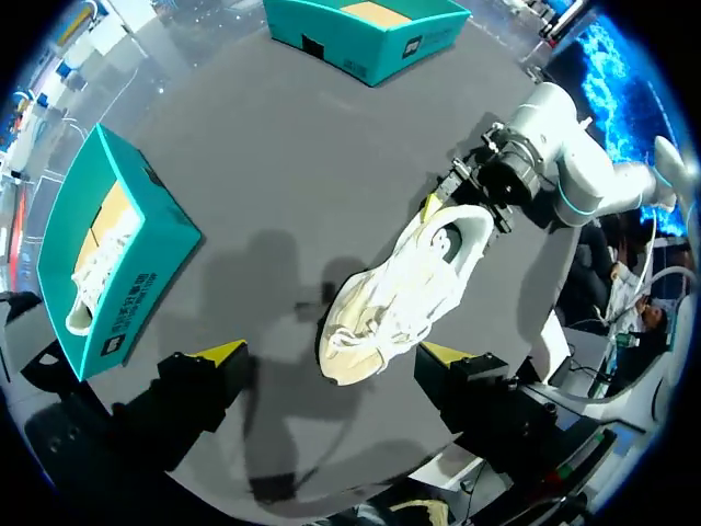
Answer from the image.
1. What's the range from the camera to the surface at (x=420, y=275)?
about 0.240 meters
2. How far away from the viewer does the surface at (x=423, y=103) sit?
about 0.349 meters
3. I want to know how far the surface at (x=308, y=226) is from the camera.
about 0.329 meters
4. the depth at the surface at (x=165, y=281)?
about 0.295 meters
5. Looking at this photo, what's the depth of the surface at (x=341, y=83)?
about 0.337 meters
